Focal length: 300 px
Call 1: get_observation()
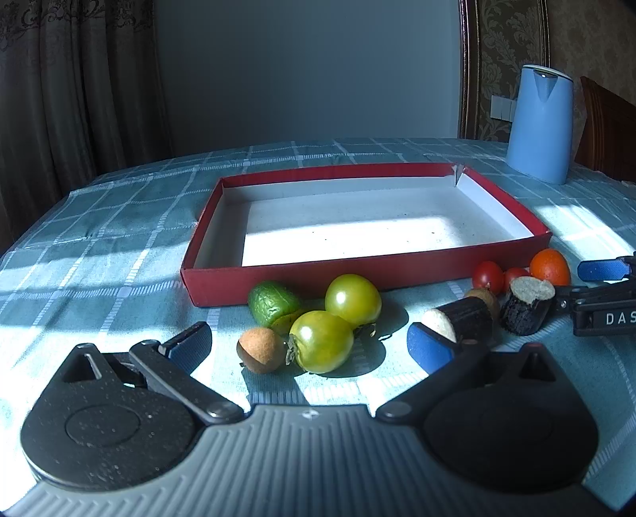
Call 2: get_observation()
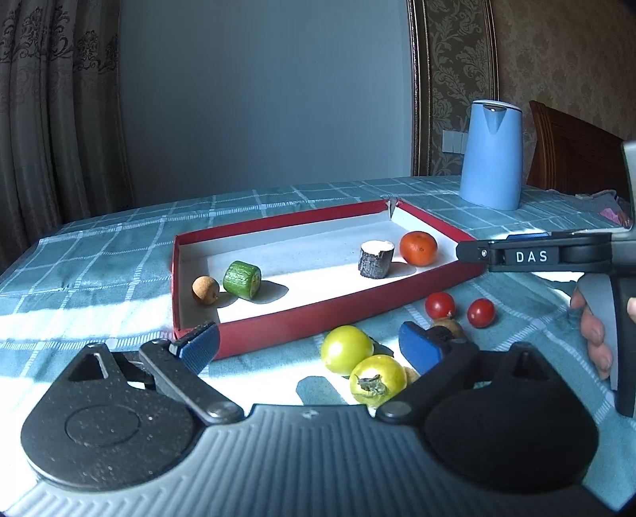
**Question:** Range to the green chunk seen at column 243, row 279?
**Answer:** 255 mm

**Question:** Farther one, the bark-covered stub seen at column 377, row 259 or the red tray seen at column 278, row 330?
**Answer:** the bark-covered stub

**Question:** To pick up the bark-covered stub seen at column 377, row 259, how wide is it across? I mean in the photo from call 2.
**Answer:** 33 mm

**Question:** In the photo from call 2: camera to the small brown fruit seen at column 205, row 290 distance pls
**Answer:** 251 mm

